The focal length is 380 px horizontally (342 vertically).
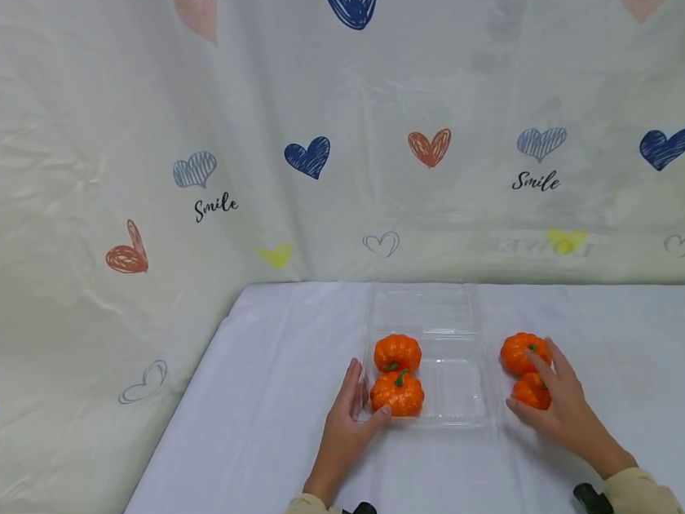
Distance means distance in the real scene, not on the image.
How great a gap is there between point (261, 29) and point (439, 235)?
1.666ft

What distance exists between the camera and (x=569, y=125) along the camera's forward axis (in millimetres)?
590

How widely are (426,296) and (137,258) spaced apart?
51.8 centimetres

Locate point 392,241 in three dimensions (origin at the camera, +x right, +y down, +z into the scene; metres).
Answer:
(0.109, -0.036, 0.818)

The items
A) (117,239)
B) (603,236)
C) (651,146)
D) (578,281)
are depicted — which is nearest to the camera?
(117,239)

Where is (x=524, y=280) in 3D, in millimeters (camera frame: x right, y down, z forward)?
(422, 61, 848)

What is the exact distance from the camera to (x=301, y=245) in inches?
32.55

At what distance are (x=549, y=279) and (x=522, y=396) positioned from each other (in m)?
0.379

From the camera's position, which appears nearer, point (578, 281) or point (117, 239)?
point (117, 239)

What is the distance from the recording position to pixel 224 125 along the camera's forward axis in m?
0.622

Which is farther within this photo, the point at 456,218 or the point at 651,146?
the point at 456,218

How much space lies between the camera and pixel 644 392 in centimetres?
56.6

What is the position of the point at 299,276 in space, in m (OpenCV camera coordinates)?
(-0.093, 0.048, 0.891)

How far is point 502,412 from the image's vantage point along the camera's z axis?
58.1 cm

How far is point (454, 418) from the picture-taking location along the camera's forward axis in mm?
590

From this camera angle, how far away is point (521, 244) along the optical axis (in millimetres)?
783

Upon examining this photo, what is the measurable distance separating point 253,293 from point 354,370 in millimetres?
365

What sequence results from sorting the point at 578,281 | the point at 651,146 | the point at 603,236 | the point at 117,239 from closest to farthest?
the point at 117,239 → the point at 651,146 → the point at 603,236 → the point at 578,281

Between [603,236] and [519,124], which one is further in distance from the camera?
[603,236]

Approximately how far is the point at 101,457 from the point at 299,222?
487 millimetres

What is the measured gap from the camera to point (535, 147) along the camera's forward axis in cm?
62.9

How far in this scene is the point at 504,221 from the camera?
75.3 cm

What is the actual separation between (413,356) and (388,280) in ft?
0.975
